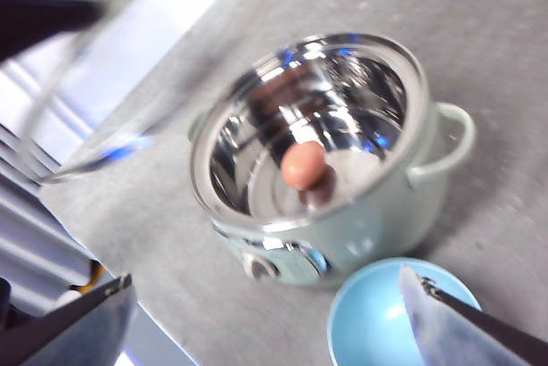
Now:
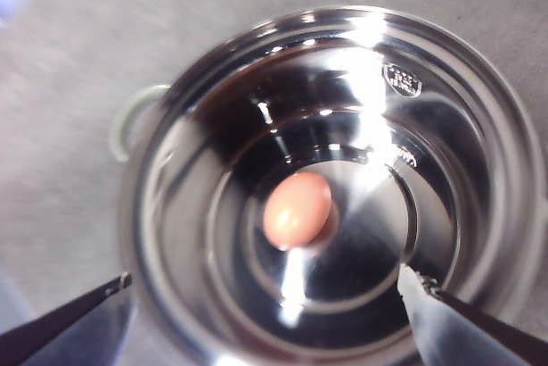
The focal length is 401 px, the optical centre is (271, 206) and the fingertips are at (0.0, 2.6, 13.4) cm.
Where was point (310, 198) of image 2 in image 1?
[308, 155]
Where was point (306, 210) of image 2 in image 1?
[306, 162]
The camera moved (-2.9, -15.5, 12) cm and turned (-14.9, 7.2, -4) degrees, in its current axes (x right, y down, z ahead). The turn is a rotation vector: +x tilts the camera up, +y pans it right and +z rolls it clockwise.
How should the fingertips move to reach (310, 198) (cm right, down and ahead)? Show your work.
In image 1: (308, 155)
Lens distortion: small
With the camera's turn undone = (308, 155) rotated by (14.9, -7.2, 4) degrees = (266, 44)
Shift in y = 44 - 198 = -154 px
Pixels from centre = 44 - 206 = -162 px
Depth = (focal length * move down - pixels from centre * move ahead) / shift = (401 * (-15.5) - (-162) * 12) / (-154) = (-6215.5 - (-1944)) / (-154) = -4271.5 / (-154) = 27.7 cm
Right of the camera = (x - centre x) * depth / focal length = (310 - 271) * 27.7 / 401 = 2.7 cm
Down from the camera = (y - centre y) * depth / focal length = (198 - 206) * 27.7 / 401 = -0.6 cm
From the fingertips = (right, down, depth) - fingertips = (2.7, -0.6, 27.7) - (0.0, 2.6, 13.4) = (2.7, -3.2, 14.3) cm
Is that point where the fingertips would close? no
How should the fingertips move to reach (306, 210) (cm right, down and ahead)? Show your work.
In image 1: (306, 162)
Lens distortion: small
With the camera's turn undone = (306, 162) rotated by (14.9, -7.2, 4) degrees = (263, 52)
Shift in y = 52 - 210 = -158 px
Pixels from centre = 52 - 206 = -154 px
Depth = (focal length * move down - pixels from centre * move ahead) / shift = (401 * (-15.5) - (-154) * 12) / (-158) = (-6215.5 - (-1848)) / (-158) = -4367.5 / (-158) = 27.6 cm
Right of the camera = (x - centre x) * depth / focal length = (306 - 271) * 27.6 / 401 = 2.4 cm
Down from the camera = (y - centre y) * depth / focal length = (210 - 206) * 27.6 / 401 = 0.3 cm
From the fingertips = (right, down, depth) - fingertips = (2.4, 0.3, 27.6) - (0.0, 2.6, 13.4) = (2.4, -2.3, 14.2) cm
Is that point where the fingertips would close? no
